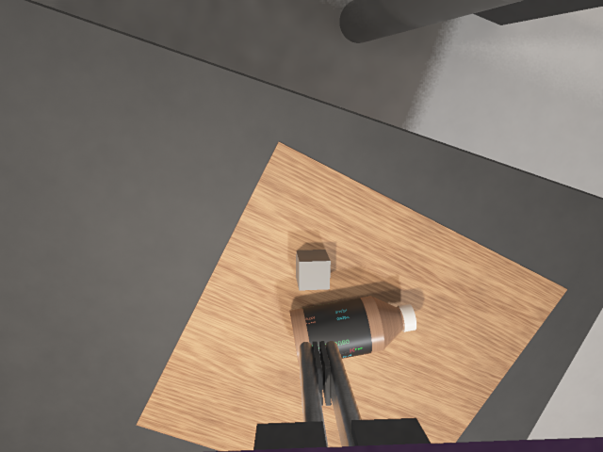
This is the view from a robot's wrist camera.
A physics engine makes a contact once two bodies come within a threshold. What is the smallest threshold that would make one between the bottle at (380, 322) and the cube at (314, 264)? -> 1in.
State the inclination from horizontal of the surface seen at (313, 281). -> 0°.
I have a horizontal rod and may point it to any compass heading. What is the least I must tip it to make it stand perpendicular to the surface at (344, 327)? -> 53°.
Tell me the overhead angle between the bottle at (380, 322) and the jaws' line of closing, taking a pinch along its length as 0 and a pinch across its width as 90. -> 7°.
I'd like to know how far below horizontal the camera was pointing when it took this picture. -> 70°.
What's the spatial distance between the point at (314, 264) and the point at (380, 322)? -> 4in.
